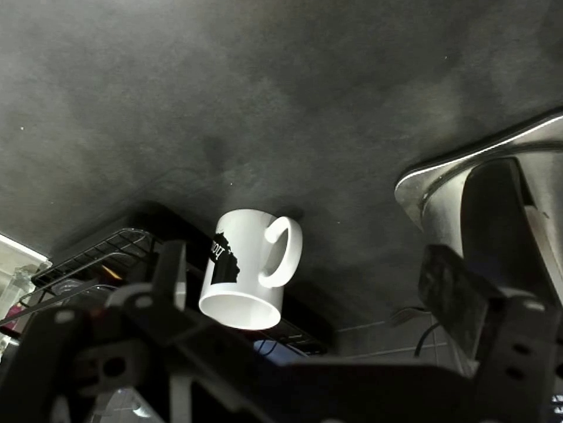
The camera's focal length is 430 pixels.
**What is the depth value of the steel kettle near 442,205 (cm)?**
37.1 centimeters.

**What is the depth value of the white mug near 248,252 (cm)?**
44.9 centimeters.

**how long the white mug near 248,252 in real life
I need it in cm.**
13.3 centimeters.

